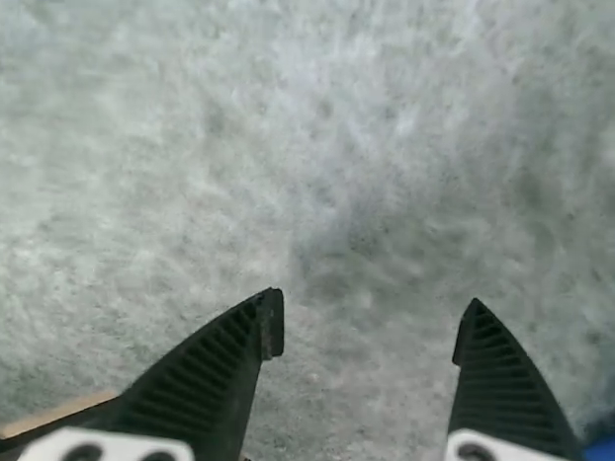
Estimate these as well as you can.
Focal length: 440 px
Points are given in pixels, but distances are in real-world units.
Straight-line distance, the spot at 20,209 to the spot at 329,389: 107 mm.
In camera coordinates, the spot at 329,389 has a depth of 148 mm.
The spot at 533,39 is at a depth of 102 mm.
The Euclidean distance from the spot at 533,39 to the spot at 513,142 measures 24 mm.
Along the camera's viewing axis, the spot at 81,366 is 149 mm out.
